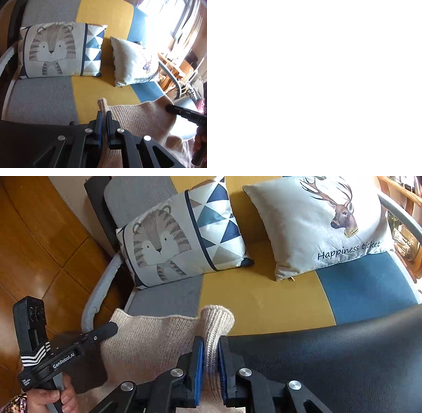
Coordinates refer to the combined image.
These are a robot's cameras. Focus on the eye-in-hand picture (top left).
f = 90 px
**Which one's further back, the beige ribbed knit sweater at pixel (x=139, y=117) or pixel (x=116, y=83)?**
Pixel (x=116, y=83).

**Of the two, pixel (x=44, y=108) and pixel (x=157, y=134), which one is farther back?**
Pixel (x=44, y=108).

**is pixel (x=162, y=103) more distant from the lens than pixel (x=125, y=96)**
No.

